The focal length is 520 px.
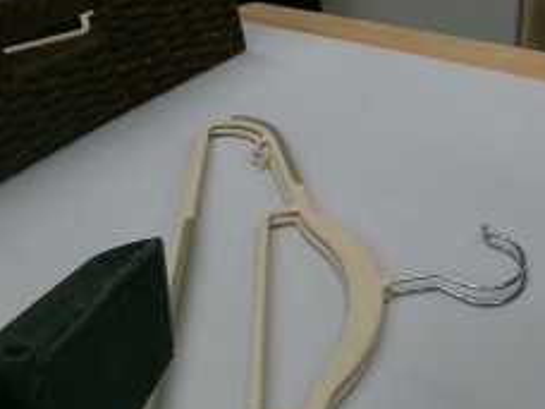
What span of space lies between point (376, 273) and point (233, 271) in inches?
3.46

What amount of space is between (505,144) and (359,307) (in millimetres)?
180

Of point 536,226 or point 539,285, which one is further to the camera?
point 536,226

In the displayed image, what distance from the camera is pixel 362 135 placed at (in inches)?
15.97

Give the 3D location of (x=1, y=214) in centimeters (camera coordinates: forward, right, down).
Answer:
(41.7, -19.8, 0.8)

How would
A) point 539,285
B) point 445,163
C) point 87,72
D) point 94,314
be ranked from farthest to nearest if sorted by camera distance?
point 87,72 > point 445,163 > point 539,285 > point 94,314

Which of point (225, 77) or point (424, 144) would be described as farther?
point (225, 77)

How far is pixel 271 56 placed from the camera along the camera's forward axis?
55.5 centimetres

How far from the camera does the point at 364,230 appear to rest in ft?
1.053

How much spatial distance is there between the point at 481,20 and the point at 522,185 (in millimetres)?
1333

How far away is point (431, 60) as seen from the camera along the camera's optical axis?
47.8 cm

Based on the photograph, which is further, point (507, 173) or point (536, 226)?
point (507, 173)

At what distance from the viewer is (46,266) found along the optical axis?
35.8cm

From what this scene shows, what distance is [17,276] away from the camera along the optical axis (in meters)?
0.356

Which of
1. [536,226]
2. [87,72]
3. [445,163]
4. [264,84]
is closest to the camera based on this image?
[536,226]

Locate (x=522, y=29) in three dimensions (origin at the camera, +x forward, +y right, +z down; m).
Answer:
(1.402, 0.707, -0.497)

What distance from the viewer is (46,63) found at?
44.6 cm

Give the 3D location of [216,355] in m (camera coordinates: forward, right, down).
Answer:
(0.273, -0.028, 0.078)

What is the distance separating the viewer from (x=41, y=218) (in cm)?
40.3

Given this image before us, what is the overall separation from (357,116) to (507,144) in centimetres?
12.6

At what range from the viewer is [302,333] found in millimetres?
270

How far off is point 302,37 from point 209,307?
380mm

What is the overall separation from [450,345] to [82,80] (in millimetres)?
376
